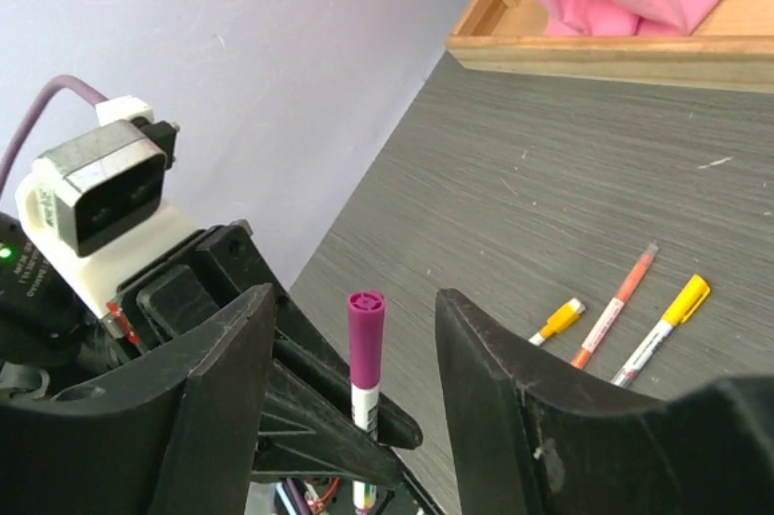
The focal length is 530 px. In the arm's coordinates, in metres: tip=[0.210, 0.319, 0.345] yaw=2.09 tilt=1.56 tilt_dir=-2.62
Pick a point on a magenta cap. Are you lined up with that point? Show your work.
Magenta cap: pixel (366, 306)
Where the gripper would land if it went straight down: (377, 312)
Error right in the picture ≈ -0.005 m
Error up in the picture ≈ 0.004 m
Picture right, in the arm's axes = (cos(yaw), sin(yaw)) = (cos(2.09), sin(2.09)) = (-0.496, 0.868)
Picture up, in the arm's axes = (-sin(yaw), cos(yaw)) = (-0.868, -0.496)
Move = error right × picture right + error up × picture up = -0.005 × (-0.496, 0.868) + 0.004 × (-0.868, -0.496) = (-0.001, -0.006) m
Goal = tip + move = (0.210, 0.319) + (-0.001, -0.006) = (0.209, 0.313) m
Length of the move = √((-0.001)² + (-0.006)²) = 0.006 m
Lined up (within 0.02 m)? 0.006 < 0.02, so yes
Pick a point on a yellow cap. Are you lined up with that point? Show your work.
Yellow cap: pixel (695, 290)
Where the gripper would land if it went straight down: (377, 312)
Error right in the picture ≈ 0.051 m
Error up in the picture ≈ 0.132 m
Picture right, in the arm's axes = (cos(yaw), sin(yaw)) = (cos(2.09), sin(2.09)) = (-0.496, 0.868)
Picture up, in the arm's axes = (-sin(yaw), cos(yaw)) = (-0.868, -0.496)
Move = error right × picture right + error up × picture up = 0.051 × (-0.496, 0.868) + 0.132 × (-0.868, -0.496) = (-0.140, -0.021) m
Goal = tip + move = (0.210, 0.319) + (-0.140, -0.021) = (0.070, 0.298) m
Length of the move = √((-0.140)² + (-0.021)²) = 0.142 m
Lined up (within 0.02 m)? 0.142 ≥ 0.02, so no
